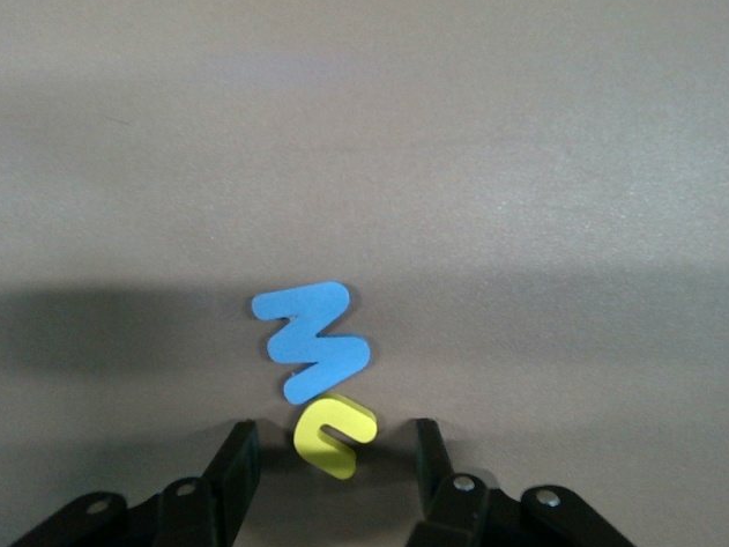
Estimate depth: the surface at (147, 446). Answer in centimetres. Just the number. 15.8
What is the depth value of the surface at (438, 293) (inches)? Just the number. 6.0
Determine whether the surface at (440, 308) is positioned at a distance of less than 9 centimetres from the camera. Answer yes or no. no
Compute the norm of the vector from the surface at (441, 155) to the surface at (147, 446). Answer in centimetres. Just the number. 14.6
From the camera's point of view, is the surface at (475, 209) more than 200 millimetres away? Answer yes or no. no
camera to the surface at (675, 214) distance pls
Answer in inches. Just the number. 5.9
